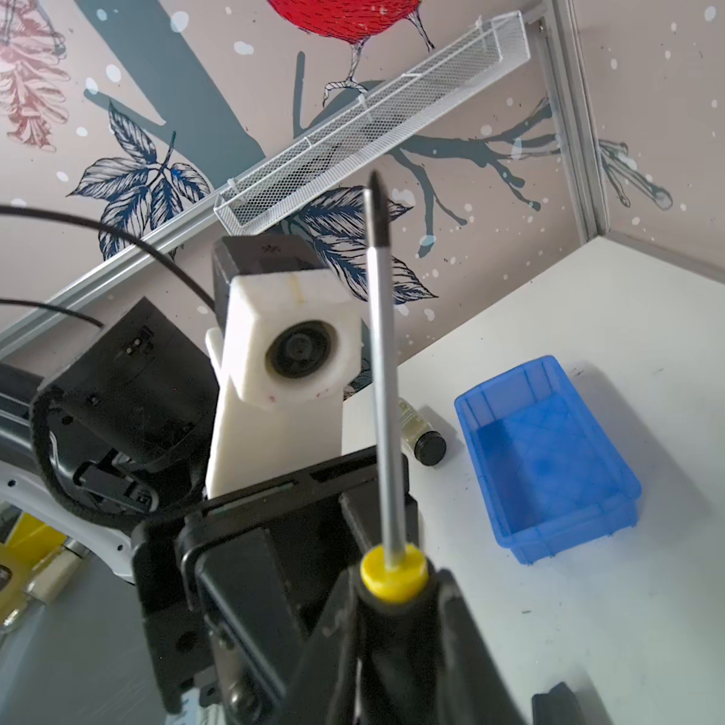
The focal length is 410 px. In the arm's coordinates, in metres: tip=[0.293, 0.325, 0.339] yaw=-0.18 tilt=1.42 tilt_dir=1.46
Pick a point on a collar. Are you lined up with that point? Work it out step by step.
Collar: at (392, 575)
Where the gripper would land if it went straight down: (390, 588)
Gap right in the image ≈ 0.006 m
Gap up in the image ≈ -0.004 m
Image right, in the arm's axes = (cos(yaw), sin(yaw)) = (cos(-0.18), sin(-0.18)) = (0.984, -0.179)
Image up, in the arm's axes = (-sin(yaw), cos(yaw)) = (0.179, 0.984)
Move = gap right × image right + gap up × image up = 0.006 × (0.984, -0.179) + (-0.004) × (0.179, 0.984) = (0.005, -0.005) m
Target = tip + move = (0.293, 0.325) + (0.005, -0.005) = (0.298, 0.320) m
Distance to move = √(0.005² + (-0.005)²) = 0.007 m
Lined up (within 0.02 m)? 0.007 < 0.02, so yes
